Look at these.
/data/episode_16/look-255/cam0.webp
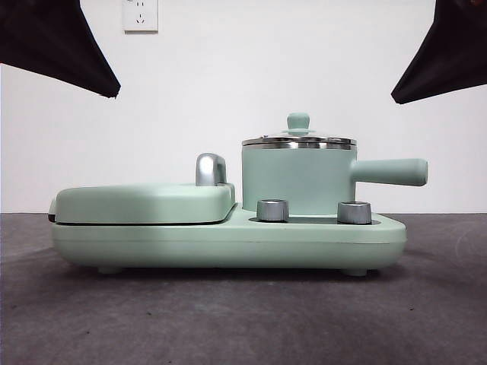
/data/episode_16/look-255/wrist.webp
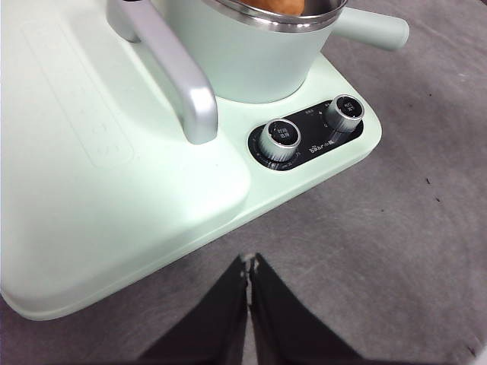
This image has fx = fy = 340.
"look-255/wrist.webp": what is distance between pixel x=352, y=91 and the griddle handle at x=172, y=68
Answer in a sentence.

distance from pixel x=352, y=91 to the griddle handle at x=172, y=68 is roughly 8.4 inches

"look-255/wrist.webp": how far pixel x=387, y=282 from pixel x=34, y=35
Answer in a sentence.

The distance separating pixel x=387, y=282 and pixel x=34, y=35 is roughly 14.6 inches.

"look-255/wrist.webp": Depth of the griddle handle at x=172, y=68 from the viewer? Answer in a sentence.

The griddle handle at x=172, y=68 appears at a camera distance of 8.9 inches.

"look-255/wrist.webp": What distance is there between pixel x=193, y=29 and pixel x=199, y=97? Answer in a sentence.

The Euclidean distance from pixel x=193, y=29 to pixel x=199, y=97 measures 3.4 inches.

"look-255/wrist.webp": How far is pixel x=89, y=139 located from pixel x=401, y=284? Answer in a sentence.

The Euclidean distance from pixel x=89, y=139 to pixel x=401, y=284 measures 11.8 inches.

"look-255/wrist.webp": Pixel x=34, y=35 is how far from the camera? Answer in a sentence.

From where the picture was taken, pixel x=34, y=35 is about 10.6 inches away.

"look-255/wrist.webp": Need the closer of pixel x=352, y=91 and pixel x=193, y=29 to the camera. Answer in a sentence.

Of pixel x=352, y=91 and pixel x=193, y=29, the shallower in depth is pixel x=193, y=29.

